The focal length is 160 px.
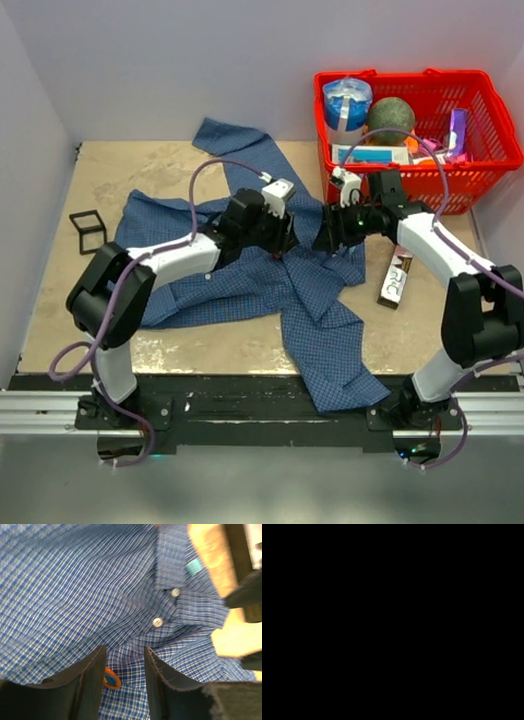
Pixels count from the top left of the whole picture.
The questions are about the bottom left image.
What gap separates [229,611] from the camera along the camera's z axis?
0.25 meters

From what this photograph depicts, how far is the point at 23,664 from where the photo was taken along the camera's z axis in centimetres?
17.0

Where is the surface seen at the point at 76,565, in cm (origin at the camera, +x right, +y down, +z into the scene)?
(-7.3, -7.4, 20.2)

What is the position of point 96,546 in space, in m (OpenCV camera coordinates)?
(-0.049, -0.103, 0.211)

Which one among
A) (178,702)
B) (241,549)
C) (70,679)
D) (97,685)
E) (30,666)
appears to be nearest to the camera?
(178,702)

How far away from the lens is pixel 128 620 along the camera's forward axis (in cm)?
20.1

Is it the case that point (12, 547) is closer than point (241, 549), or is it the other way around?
point (12, 547)

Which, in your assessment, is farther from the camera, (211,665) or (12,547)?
(211,665)

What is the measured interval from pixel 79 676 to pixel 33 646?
122 millimetres

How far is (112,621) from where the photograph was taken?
0.620 feet

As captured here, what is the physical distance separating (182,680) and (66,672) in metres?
0.06

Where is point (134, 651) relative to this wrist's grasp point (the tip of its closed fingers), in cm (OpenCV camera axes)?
(1.0, 1.2, 6.1)

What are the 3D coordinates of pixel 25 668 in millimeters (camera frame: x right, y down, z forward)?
(-119, 49, 174)

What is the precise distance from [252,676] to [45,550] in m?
0.37

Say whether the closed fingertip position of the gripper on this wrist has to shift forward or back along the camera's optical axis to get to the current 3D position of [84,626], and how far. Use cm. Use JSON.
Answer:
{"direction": "forward", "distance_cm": 4.0}

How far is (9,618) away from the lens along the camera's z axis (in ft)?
0.58

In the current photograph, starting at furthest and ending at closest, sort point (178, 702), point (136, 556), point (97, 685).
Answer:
point (136, 556)
point (97, 685)
point (178, 702)

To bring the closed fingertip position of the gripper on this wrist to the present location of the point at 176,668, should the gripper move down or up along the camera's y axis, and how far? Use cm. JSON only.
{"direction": "down", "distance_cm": 3.5}

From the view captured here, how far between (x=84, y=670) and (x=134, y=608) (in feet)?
0.41

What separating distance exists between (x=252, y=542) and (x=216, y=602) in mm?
107

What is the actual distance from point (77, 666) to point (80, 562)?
0.15 m

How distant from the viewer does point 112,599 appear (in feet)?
0.64

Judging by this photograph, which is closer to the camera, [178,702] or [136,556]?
[178,702]

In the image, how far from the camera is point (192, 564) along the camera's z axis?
0.24 metres

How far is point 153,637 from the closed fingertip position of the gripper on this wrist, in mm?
73

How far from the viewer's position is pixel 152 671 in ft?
0.28

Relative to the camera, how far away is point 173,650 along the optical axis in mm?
211
